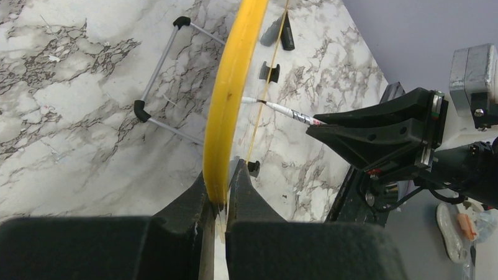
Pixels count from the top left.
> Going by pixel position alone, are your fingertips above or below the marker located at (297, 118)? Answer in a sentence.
In the photo, the fingertips are below the marker located at (297, 118).
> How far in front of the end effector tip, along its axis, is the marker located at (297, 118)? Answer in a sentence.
Along the tool axis, the marker located at (297, 118) sits beyond the tool tip by 14.4cm.
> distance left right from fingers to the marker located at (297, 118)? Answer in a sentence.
Measured left/right from the fingertips, the marker located at (297, 118) sits 8.2cm to the right.
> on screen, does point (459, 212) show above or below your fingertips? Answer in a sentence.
In the photo, point (459, 212) is below the fingertips.
